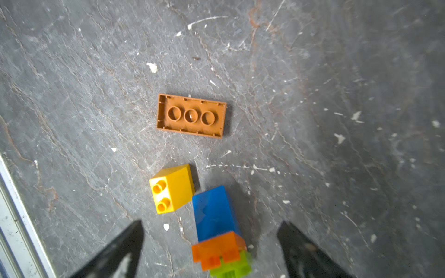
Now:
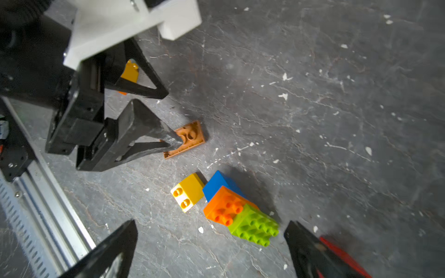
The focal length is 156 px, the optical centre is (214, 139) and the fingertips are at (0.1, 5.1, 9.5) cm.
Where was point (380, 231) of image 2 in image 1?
out of view
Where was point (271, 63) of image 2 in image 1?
[353, 86]
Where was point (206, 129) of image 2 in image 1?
[230, 120]
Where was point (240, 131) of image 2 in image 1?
[268, 147]
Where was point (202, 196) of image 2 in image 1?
[187, 202]
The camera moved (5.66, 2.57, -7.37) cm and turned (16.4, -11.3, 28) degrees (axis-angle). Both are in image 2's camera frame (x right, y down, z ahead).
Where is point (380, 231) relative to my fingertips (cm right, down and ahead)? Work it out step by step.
In image 1: out of view, so can't triangulate
Estimated depth ≈ 17.3 cm
Right of the camera ≈ 18.5 cm
Down from the camera ≈ 9.5 cm
From the fingertips = (right, down, depth) − fingertips = (18.5, 9.5, 17.3) − (0.1, 5.1, 9.5) = (18.4, 4.4, 7.8) cm
Would the fingertips close on that exact spot? no
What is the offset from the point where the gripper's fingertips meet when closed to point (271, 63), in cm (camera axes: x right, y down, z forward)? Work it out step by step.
In image 1: (353, 86)
Lens distortion: small
Without the rotation = (353, 86) rotated by (-16.4, 11.3, -28) degrees = (359, 57)
Shift in x = 359 − 271 = 88 px
Pixels from centre = 359 − 214 = 145 px
Depth = (focal length × move right − pixels from centre × move ahead) ÷ shift = (156 × 5.66 − 145 × (-7.37)) ÷ 88 = (882.96 − (-1068.65)) ÷ 88 = 1951.61 ÷ 88 = 22.2 cm
Right of the camera ≈ 8.1 cm
Down from the camera ≈ -10.2 cm
From the fingertips = (right, down, depth) − fingertips = (8.1, -10.2, 22.2) − (0.1, 5.1, 9.5) = (8.0, -15.3, 12.7) cm
Would the fingertips close on that exact spot? no
